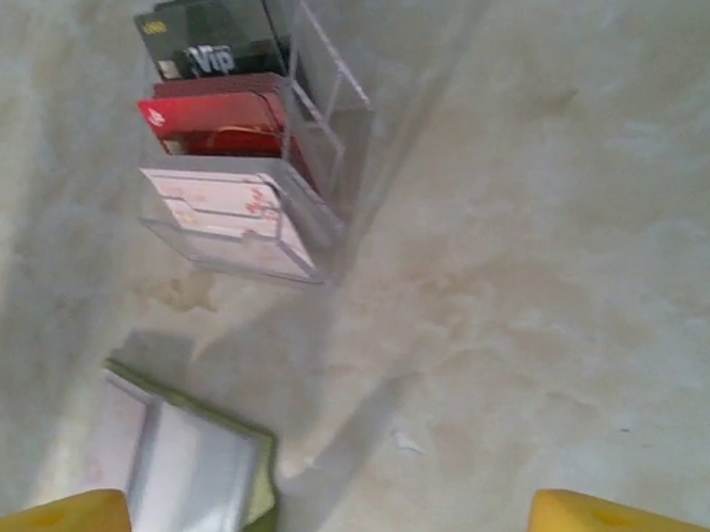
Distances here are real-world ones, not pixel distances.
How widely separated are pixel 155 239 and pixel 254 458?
0.524 ft

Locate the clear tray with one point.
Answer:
(334, 136)

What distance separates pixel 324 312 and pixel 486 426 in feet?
0.312

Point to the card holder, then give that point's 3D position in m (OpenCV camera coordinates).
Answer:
[203,507], at (-0.080, 0.128, 0.292)

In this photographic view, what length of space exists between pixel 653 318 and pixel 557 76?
102mm

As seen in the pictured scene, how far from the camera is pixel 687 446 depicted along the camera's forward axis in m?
0.190

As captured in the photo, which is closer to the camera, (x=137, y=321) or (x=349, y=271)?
(x=349, y=271)

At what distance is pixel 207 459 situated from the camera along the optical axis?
0.971ft

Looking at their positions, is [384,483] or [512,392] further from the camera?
[384,483]

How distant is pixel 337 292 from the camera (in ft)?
0.913

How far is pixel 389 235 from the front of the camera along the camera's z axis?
268 millimetres

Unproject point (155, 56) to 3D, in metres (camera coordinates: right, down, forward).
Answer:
(-0.100, -0.105, 0.288)

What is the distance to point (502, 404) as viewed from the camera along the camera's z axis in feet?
0.742

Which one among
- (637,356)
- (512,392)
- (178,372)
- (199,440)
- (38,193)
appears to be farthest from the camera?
(38,193)

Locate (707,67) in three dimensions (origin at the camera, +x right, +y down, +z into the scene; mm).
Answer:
(122, -68, 208)

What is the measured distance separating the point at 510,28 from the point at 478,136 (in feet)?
0.154

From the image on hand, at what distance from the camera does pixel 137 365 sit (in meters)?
0.355

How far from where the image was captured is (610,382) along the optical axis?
20.7 centimetres

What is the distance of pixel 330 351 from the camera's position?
0.905 ft
